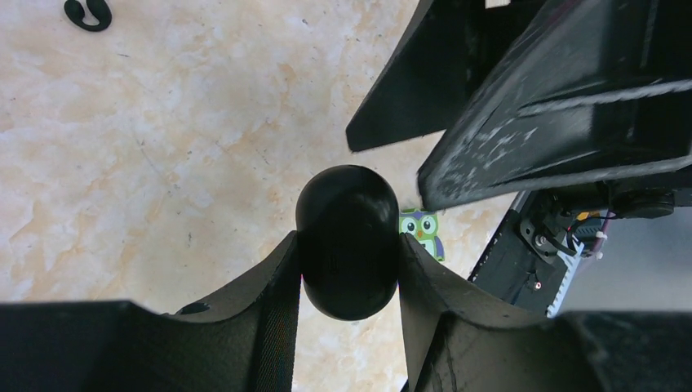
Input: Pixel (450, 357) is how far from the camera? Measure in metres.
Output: 0.073 metres
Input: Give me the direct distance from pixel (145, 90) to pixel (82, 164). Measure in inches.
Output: 2.7 inches
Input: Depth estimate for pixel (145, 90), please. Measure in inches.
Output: 10.4 inches
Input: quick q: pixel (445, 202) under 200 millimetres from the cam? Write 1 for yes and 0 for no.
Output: 1
